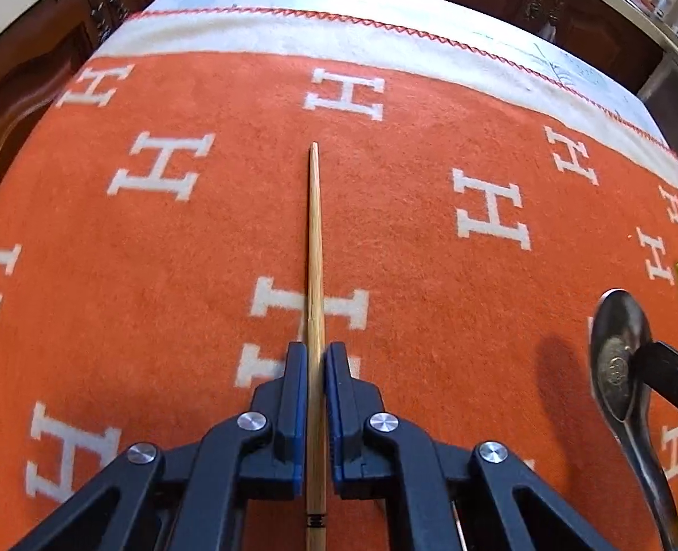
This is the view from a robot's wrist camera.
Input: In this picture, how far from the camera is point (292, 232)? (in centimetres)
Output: 15.0cm.
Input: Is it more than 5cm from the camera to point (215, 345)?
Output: Yes.
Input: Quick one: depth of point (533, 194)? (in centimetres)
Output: 18.6cm.
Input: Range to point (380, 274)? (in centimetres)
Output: 14.9cm.
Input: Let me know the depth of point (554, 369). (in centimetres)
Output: 14.4cm.
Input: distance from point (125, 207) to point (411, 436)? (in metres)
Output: 0.152m.
